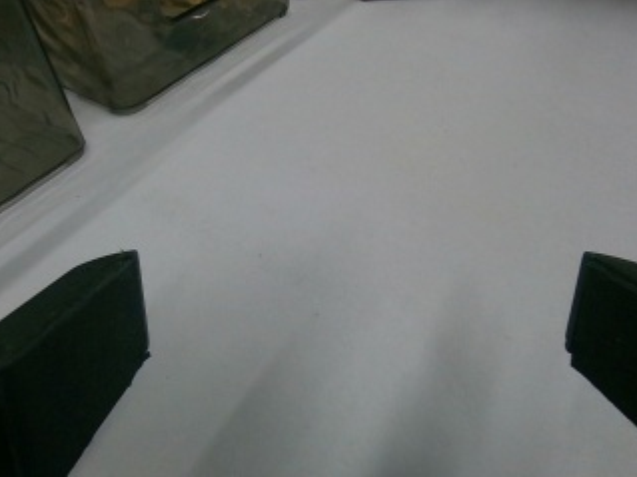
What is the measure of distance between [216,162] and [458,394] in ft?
0.441

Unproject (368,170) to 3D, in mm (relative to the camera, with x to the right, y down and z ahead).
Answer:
(22, -30, 194)

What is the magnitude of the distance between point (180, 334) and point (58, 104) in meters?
0.106

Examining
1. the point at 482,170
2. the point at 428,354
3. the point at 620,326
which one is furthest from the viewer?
the point at 482,170

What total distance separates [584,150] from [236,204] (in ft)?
0.557

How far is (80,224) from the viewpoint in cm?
16.6

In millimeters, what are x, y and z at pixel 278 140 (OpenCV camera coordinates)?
(-19, -46, 204)

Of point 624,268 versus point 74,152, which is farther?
point 74,152

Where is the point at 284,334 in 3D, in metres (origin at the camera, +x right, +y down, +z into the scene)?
(-0.011, 0.031, 0.141)

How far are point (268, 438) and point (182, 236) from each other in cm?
8.1

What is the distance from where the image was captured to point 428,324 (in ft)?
0.479

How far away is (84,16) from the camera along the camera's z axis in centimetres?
17.3

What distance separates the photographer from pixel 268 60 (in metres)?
0.251

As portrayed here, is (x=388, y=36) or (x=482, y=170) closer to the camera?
(x=482, y=170)

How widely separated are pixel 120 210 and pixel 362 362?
11.1cm

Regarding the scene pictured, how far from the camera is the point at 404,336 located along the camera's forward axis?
0.143 metres

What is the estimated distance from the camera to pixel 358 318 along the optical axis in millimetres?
146

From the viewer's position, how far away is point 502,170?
199 millimetres

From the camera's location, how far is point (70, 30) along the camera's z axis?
182 mm

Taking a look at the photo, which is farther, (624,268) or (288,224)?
(288,224)

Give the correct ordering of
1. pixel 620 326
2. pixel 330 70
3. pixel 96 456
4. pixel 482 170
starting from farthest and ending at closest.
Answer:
1. pixel 330 70
2. pixel 482 170
3. pixel 96 456
4. pixel 620 326

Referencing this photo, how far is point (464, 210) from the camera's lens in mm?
181

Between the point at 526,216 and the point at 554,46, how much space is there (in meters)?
0.166
